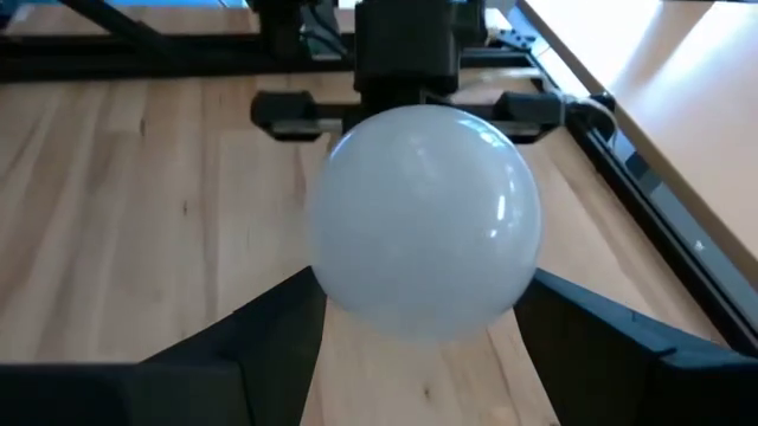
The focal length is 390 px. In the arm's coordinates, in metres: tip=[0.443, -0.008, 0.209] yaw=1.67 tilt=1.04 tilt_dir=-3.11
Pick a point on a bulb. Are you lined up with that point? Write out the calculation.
Bulb: pixel (421, 219)
Going straight down, the gripper lands at: (423, 280)
Error right in the image ≈ -0.006 m
Error up in the image ≈ -0.002 m
Image right, in the arm's axes = (cos(yaw), sin(yaw)) = (cos(1.67), sin(1.67)) = (-0.099, 0.995)
Image up, in the arm's axes = (-sin(yaw), cos(yaw)) = (-0.995, -0.099)
Move = error right × image right + error up × image up = -0.006 × (-0.099, 0.995) + (-0.002) × (-0.995, -0.099) = (0.003, -0.006) m
Target = tip + move = (0.443, -0.008) + (0.003, -0.006) = (0.446, -0.014) m
Length of the move = √(0.003² + (-0.006)²) = 0.007 m
Lined up (within 0.02 m)? 0.007 < 0.02, so yes
